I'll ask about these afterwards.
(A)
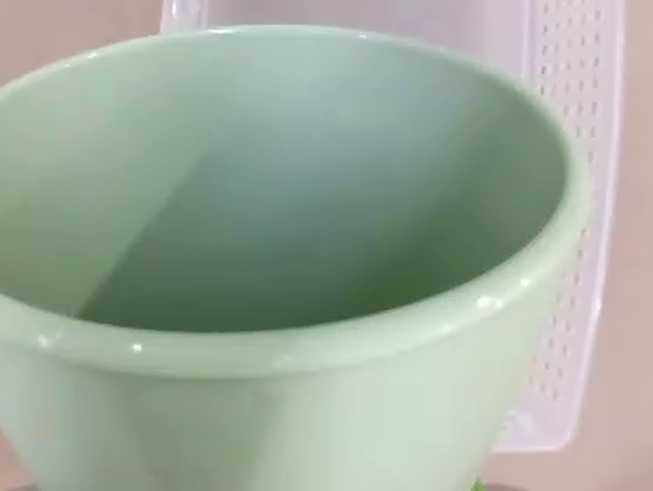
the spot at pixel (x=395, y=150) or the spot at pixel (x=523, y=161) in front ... The spot at pixel (x=523, y=161).
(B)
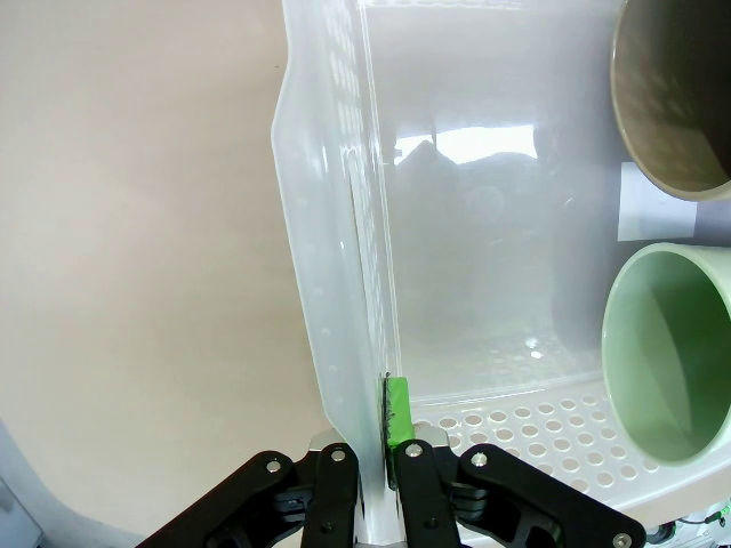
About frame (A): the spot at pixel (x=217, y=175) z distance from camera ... 12.1 cm.
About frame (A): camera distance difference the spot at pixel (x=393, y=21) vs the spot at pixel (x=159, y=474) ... 28.3 cm.
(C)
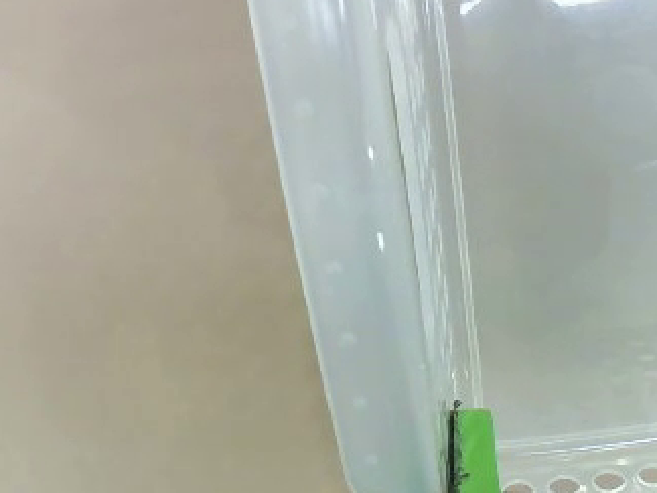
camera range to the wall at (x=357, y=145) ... 8.5 cm.
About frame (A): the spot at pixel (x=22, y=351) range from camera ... 5.2 cm.
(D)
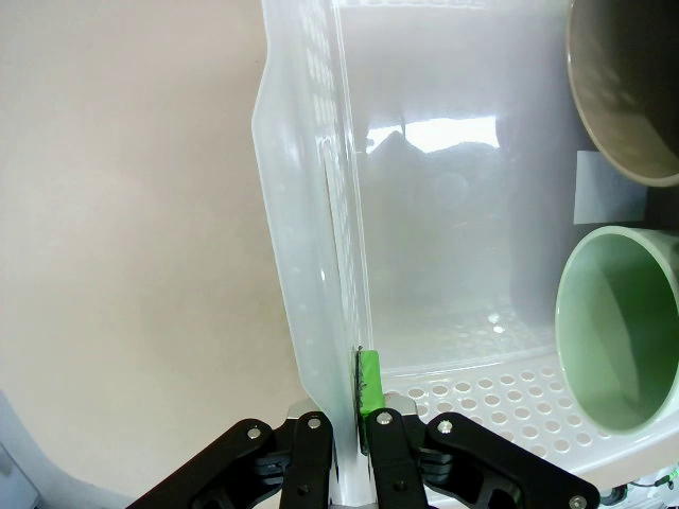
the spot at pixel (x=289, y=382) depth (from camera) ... 22.6 cm.
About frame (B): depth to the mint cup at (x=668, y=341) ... 16.8 cm.
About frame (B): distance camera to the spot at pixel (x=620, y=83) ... 14.8 cm.
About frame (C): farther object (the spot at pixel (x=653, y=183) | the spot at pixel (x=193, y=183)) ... The spot at pixel (x=193, y=183).
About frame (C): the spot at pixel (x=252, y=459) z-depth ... 23.3 cm.
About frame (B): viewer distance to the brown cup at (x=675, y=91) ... 14.7 cm.
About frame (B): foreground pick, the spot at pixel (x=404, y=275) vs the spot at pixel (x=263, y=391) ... The spot at pixel (x=404, y=275).
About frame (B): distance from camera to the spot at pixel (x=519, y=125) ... 16.9 cm.
